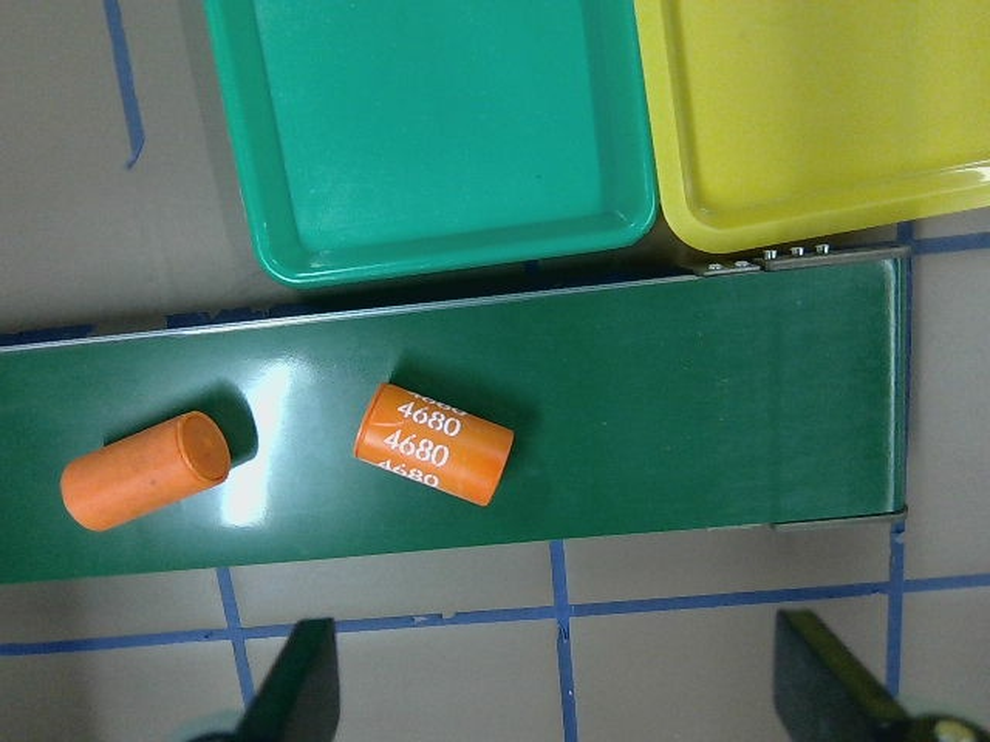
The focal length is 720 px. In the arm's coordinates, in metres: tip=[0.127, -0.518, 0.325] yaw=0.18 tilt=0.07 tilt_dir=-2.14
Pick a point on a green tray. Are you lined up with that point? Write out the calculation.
Green tray: at (427, 135)
Spot straight below the gripper: (540, 397)
Offset right in the picture ≈ -0.068 m
Offset up in the picture ≈ 0.157 m
Picture right, in the arm's axes = (cos(yaw), sin(yaw)) = (cos(0.18), sin(0.18)) = (0.984, 0.179)
Picture up, in the arm's axes = (-sin(yaw), cos(yaw)) = (-0.179, 0.984)
Move = offset right × picture right + offset up × picture up = -0.068 × (0.984, 0.179) + 0.157 × (-0.179, 0.984) = (-0.095, 0.142) m
Target = tip + move = (0.127, -0.518) + (-0.095, 0.142) = (0.032, -0.376) m
Distance to move = √((-0.095)² + 0.142²) = 0.171 m
Lined up (within 0.02 m)? 0.171 ≥ 0.02, so no
